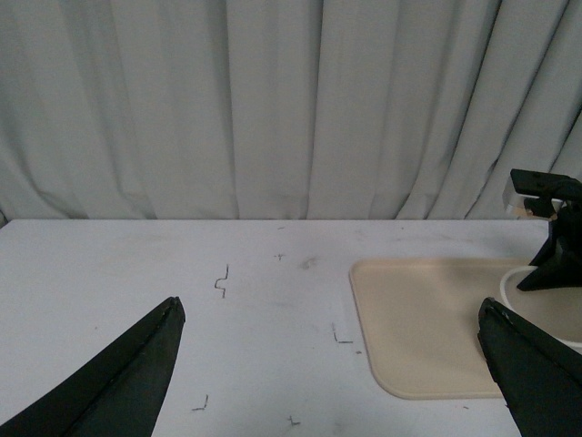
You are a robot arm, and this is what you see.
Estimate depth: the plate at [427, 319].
441mm.
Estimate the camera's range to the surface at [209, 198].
605mm.
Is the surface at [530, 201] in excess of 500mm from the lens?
No.
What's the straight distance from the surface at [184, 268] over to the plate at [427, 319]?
336mm.
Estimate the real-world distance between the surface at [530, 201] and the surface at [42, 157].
663mm.
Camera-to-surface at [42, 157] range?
554mm.
